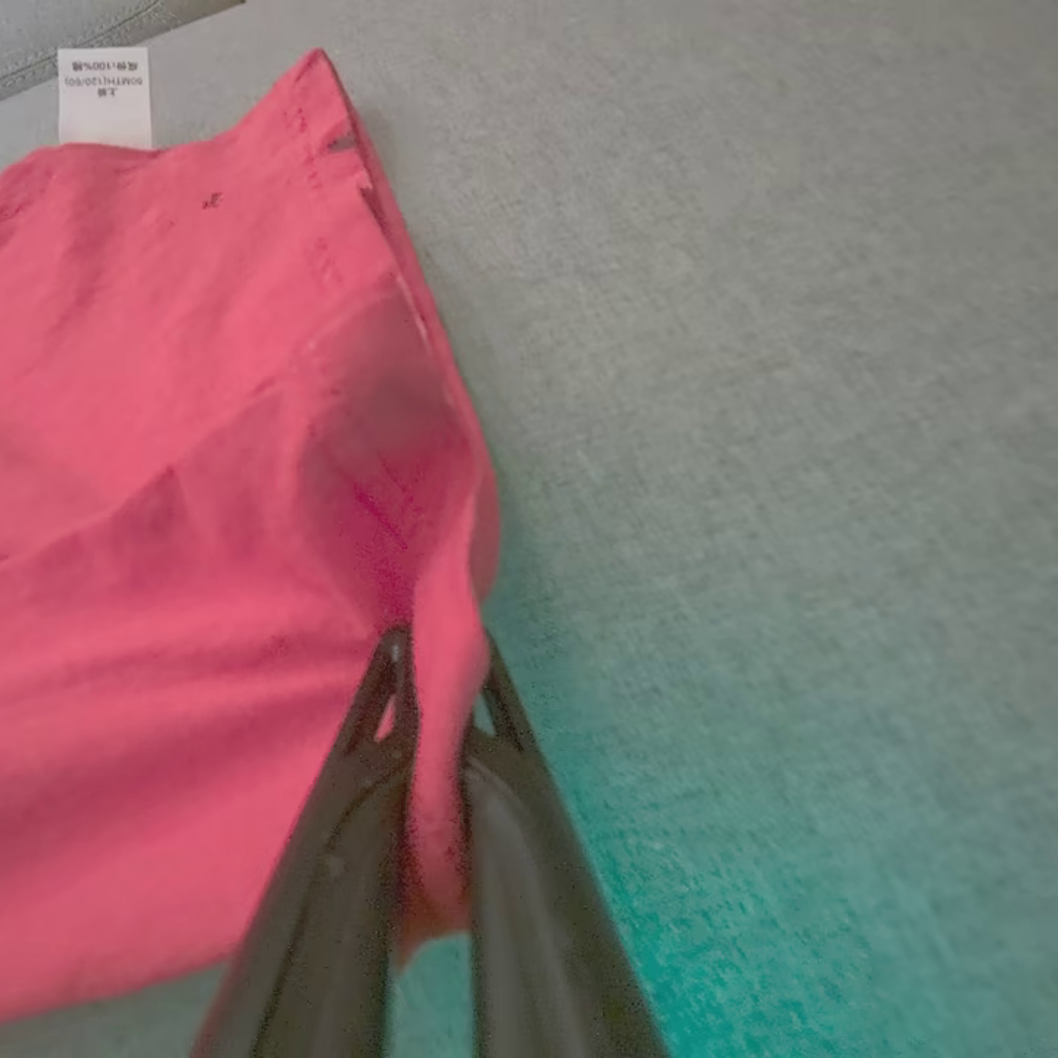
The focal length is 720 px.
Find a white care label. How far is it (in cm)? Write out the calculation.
Position in the image: (102, 71)
Opposite edges: (59, 98), (150, 98)
Apparent size = 150 - 59 = 91 px
Real size: about 2.8 cm
Distance from the camera = focal length * real size / apparent size = 720 * 2.8 / 91 = 22.2 cm
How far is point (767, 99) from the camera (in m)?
0.184
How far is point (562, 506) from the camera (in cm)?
13.9
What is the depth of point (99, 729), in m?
0.121
